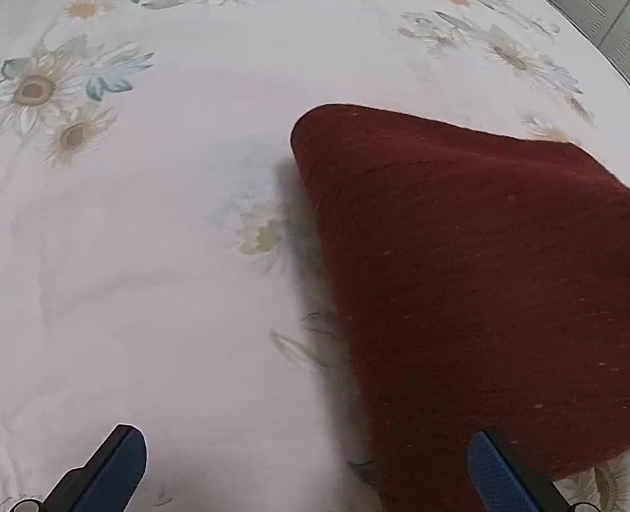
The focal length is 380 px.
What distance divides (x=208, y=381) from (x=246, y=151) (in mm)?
159

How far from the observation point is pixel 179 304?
0.208m

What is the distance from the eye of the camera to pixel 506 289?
15.8 centimetres

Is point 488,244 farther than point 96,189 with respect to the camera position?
No

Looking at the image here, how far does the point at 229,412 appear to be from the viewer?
18.5 cm

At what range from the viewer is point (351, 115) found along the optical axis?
211 mm

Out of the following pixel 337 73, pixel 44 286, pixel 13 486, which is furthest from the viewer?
pixel 337 73

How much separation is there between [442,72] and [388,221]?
28.4 cm

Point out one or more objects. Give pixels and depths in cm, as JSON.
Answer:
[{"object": "dark red knitted garment", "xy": [481, 295], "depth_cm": 15.7}, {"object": "flowered bed sheet", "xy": [152, 245], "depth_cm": 22.2}]

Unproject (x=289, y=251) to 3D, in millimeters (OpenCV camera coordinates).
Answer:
(-15, -3, 233)

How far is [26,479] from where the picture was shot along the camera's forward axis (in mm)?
145

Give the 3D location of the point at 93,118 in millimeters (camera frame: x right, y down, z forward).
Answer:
(-180, -122, 267)

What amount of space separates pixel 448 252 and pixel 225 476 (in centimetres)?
15.5

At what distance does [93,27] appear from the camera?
345mm

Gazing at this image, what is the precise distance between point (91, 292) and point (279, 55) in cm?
26.9

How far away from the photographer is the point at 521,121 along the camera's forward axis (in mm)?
346

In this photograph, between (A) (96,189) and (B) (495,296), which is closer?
(B) (495,296)

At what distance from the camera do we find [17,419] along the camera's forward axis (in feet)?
0.524
